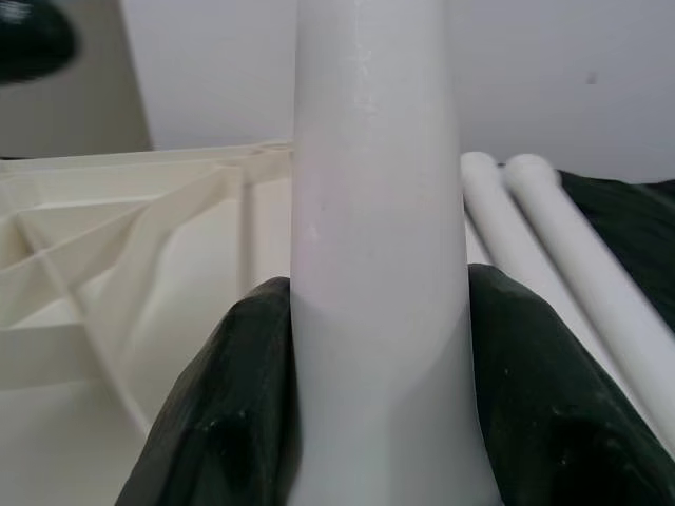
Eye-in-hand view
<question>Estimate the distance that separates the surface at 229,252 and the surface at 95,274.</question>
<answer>approx 8.0 centimeters</answer>
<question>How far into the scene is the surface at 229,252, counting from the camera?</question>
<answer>It's 28.4 centimeters away.</answer>
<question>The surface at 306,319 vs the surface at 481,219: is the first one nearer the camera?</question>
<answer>Yes.</answer>
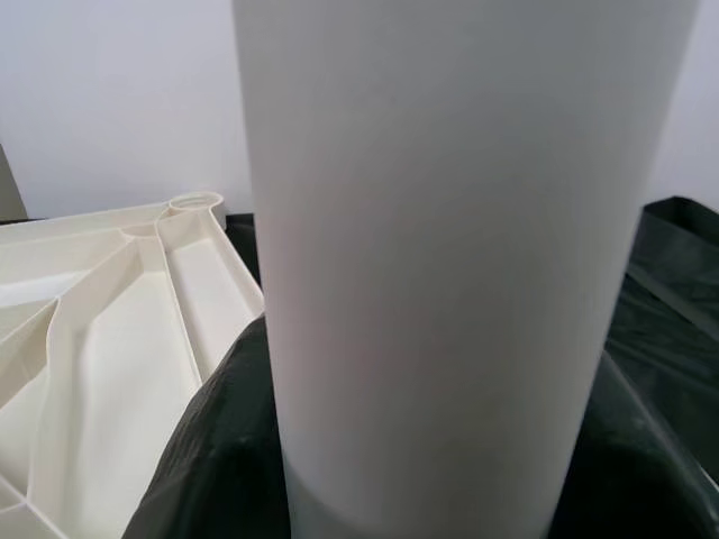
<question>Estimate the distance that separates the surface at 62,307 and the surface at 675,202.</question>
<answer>approx 61.5 centimeters</answer>
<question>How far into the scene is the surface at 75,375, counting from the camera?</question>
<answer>It's 25.2 centimeters away.</answer>
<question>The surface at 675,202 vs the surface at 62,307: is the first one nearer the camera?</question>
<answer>No.</answer>
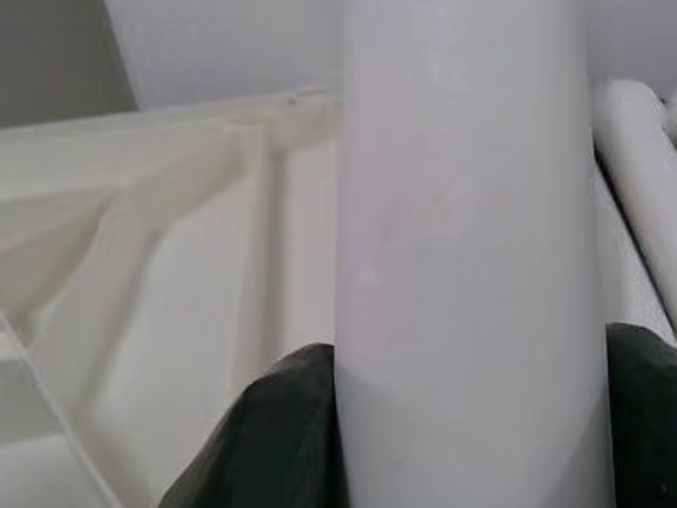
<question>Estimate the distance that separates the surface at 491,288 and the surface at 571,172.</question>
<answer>approx 1.9 centimeters</answer>
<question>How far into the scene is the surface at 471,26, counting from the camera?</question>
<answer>It's 7.9 centimeters away.</answer>
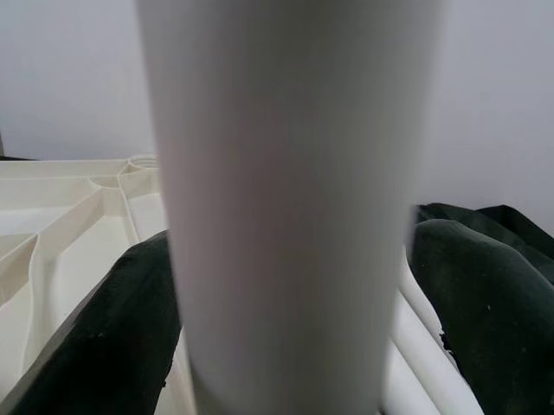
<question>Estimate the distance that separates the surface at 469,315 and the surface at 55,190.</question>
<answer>approx 40.7 centimeters</answer>
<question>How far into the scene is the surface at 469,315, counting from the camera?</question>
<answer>It's 7.0 centimeters away.</answer>
